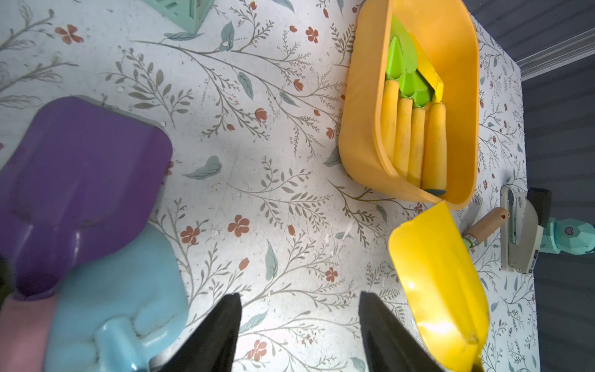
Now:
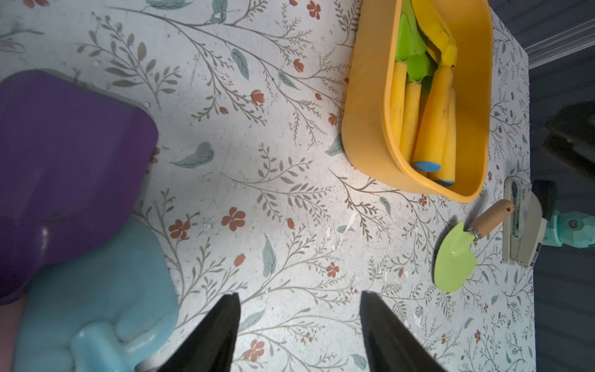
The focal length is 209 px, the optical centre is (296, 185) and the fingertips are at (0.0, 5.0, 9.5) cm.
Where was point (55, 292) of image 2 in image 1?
[83, 289]
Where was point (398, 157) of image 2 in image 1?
[389, 167]
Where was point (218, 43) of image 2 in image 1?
[226, 68]
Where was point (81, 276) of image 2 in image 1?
[105, 276]
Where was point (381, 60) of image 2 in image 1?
[374, 77]
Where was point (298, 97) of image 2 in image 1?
[298, 113]
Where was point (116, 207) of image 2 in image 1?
[136, 215]
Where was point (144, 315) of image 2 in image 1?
[159, 313]
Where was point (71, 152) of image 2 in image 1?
[99, 167]
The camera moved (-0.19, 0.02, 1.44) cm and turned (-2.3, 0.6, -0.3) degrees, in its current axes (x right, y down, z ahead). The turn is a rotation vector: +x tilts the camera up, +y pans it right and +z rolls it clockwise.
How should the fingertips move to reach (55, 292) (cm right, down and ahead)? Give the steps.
In image 1: (83, 289)
Lens distortion: small
Corrected for the turn = (83, 289) rotated by (2.3, -0.6, 0.3) degrees = (82, 279)
Shift in x = 82 − 55 = 27 px
Pixels from centre = 82 − 296 = -214 px
Depth = (focal length × move right − pixels from centre × move ahead) / shift = (209 × (-0.19) − (-214) × 1.44) / 27 = (-39.71 − (-308.16)) / 27 = 268.45 / 27 = 9.9 cm
Right of the camera ≈ -11.5 cm
Down from the camera ≈ 4.8 cm
Offset = (right, down, depth) − fingertips = (-11.5, 4.8, 9.9) − (0.0, 5.0, 9.5) = (-11.5, -0.2, 0.4) cm
Between the fingers? no
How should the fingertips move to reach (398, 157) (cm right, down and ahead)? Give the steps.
In image 1: (389, 167)
Lens distortion: small
Corrected for the turn = (389, 167) rotated by (2.3, -0.6, 0.3) degrees = (387, 159)
Shift in x = 387 − 398 = -11 px
Pixels from centre = 387 − 296 = 91 px
Depth = (focal length × move right − pixels from centre × move ahead) / shift = (209 × (-0.19) − 91 × 1.44) / (-11) = (-39.71 − 131.04) / (-11) = -170.75 / (-11) = 15.5 cm
Right of the camera = (x − centre x) × depth / focal length = (398 − 296) × 15.5 / 209 = 7.6 cm
Down from the camera = (y − centre y) × depth / focal length = (157 − 185) × 15.5 / 209 = -2.1 cm
Offset = (right, down, depth) − fingertips = (7.6, -2.1, 15.5) − (0.0, 5.0, 9.5) = (7.6, -7.1, 6.0) cm
Between the fingers? no
